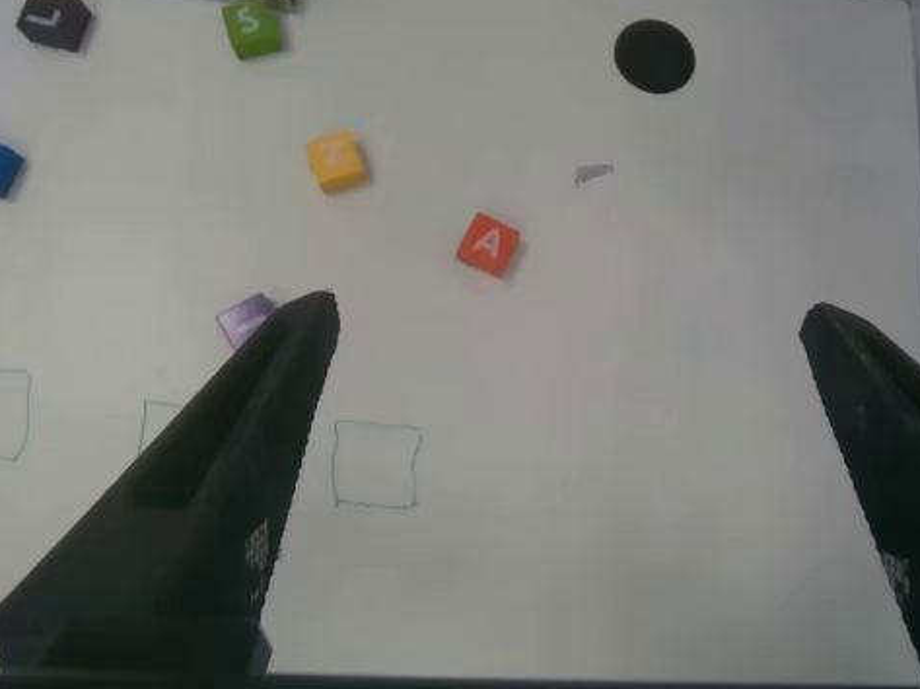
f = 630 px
Q: Before grasping, the arm should get the purple block at (242,316) into the image centre. Should the camera yaw right or left?
A: Left
Q: If the image is revealed gradually from the bottom up, which of the yellow block at (337,162) or the green square appears first?
A: The yellow block
Q: With col = 1 - int(2 * x / width), which index would the green square get, column 1 or column 0?
A: Column 1
Q: Trimming the image from the top edge downward, which of the green square or the yellow block at (337,162) stays visible longer?
A: The yellow block
